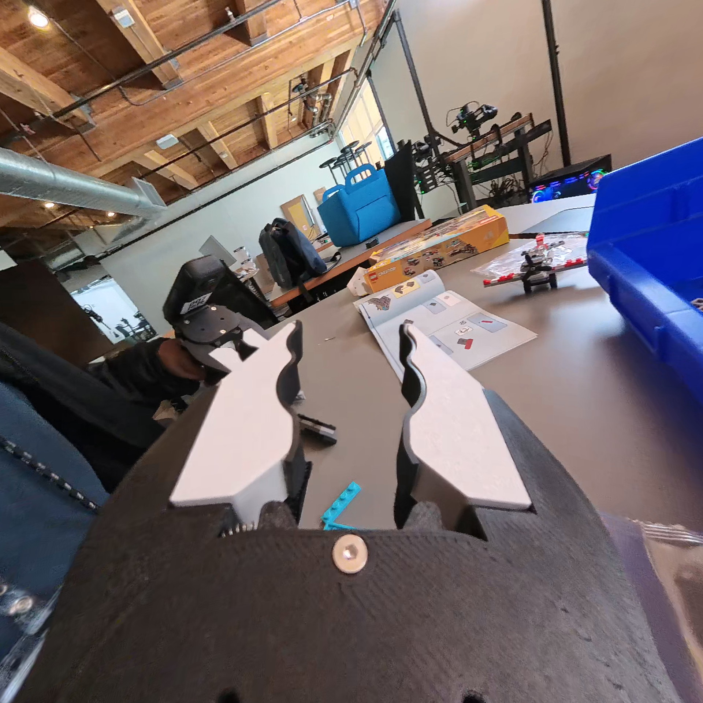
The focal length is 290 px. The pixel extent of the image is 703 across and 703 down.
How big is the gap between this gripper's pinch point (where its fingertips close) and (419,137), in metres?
5.357

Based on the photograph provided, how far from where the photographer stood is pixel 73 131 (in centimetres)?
369.2

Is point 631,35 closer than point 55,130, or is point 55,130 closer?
point 631,35

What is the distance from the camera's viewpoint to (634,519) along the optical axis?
0.429 ft

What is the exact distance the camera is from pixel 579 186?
2044mm

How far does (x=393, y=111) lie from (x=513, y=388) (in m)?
5.810

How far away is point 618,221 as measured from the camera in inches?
9.38

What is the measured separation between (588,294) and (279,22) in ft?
17.868

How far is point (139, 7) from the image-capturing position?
9.573 ft

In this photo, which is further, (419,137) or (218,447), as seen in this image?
(419,137)

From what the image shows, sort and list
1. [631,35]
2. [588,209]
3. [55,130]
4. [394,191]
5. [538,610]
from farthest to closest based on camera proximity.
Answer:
1. [55,130]
2. [631,35]
3. [394,191]
4. [588,209]
5. [538,610]

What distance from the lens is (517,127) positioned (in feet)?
7.941

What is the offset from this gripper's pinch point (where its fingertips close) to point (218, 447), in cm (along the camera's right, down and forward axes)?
(-3.1, 3.8, -8.0)

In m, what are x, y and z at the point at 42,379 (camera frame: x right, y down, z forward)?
(-0.319, 0.028, 0.304)

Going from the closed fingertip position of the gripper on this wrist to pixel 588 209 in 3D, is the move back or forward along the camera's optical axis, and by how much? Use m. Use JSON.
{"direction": "forward", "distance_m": 0.331}

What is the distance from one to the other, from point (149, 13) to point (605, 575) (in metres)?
5.051

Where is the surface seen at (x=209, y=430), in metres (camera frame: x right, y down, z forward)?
(-0.037, 0.021, 0.077)

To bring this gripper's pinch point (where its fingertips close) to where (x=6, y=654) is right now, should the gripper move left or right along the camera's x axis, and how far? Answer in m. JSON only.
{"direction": "left", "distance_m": 0.193}

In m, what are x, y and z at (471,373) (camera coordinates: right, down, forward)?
(0.107, 0.020, 0.263)

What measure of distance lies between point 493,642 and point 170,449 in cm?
7.3

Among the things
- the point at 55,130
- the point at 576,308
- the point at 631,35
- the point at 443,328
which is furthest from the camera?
the point at 55,130

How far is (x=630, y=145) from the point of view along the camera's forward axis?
2200 mm

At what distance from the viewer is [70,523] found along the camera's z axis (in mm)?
235

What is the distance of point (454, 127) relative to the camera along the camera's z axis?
8.666ft

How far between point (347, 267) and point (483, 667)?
4.062ft

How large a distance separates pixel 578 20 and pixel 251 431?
3.578 m

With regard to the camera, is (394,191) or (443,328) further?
(394,191)
